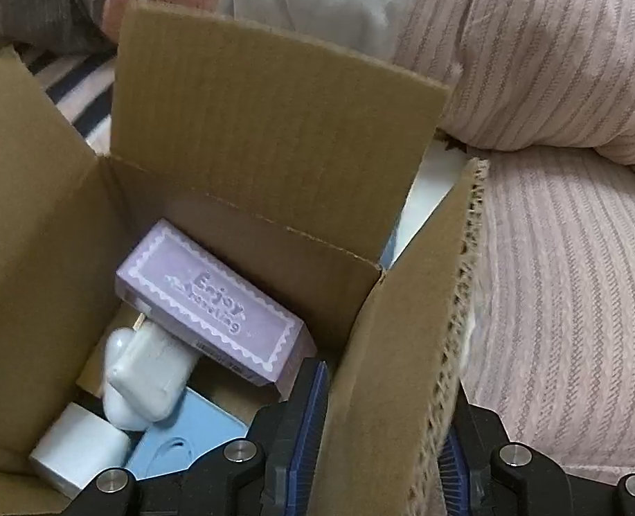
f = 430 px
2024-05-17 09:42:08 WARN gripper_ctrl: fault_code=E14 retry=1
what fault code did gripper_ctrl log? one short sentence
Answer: The gripper_ctrl fault code is E14.
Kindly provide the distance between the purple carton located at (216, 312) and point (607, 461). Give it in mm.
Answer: 213 millimetres.
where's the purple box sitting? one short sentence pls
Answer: The purple box is inside the open cardboard box.
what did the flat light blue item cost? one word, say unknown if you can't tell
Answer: Unknown
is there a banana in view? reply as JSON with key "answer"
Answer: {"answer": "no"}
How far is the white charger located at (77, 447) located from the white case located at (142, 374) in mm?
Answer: 58 millimetres.
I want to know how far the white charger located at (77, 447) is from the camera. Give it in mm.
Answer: 173 millimetres.
